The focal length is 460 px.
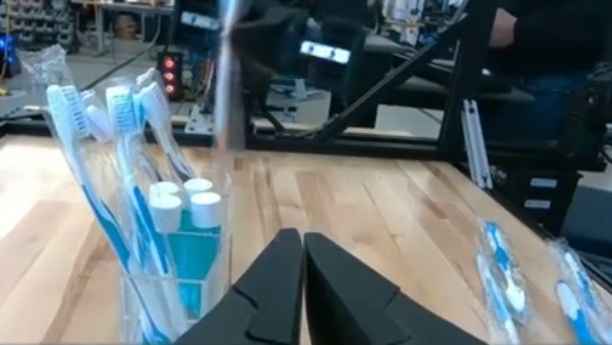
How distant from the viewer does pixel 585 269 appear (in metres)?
0.494

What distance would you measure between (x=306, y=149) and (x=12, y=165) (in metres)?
0.423

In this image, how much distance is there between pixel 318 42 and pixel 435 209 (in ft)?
0.963

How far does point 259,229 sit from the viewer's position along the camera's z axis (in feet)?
1.597

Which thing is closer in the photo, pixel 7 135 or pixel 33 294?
pixel 33 294

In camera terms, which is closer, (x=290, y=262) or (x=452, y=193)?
(x=290, y=262)

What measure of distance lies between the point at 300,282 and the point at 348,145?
68.6 cm

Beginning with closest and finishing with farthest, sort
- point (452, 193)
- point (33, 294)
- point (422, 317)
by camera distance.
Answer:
point (422, 317), point (33, 294), point (452, 193)

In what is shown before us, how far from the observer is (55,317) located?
1.055ft

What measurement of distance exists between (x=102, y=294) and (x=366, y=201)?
344mm

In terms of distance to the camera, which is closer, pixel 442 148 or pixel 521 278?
pixel 521 278

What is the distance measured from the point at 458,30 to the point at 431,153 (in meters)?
0.198

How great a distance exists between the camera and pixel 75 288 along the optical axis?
0.354 meters

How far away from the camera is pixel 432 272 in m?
0.455

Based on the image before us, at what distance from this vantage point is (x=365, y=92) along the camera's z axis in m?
0.812

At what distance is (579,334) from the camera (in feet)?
1.288

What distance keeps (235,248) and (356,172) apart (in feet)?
0.954

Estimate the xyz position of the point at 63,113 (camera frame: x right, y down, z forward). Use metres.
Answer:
(-0.125, -0.030, 0.227)

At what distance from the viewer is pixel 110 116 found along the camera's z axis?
0.263 metres

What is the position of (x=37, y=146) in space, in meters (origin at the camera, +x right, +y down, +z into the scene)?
(-0.386, -0.037, 0.631)

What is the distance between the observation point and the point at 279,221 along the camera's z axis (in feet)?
1.676

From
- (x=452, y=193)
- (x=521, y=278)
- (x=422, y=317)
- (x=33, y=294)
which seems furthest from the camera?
(x=452, y=193)

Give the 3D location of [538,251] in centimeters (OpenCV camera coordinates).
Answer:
(25.1, 8.5, 52.8)
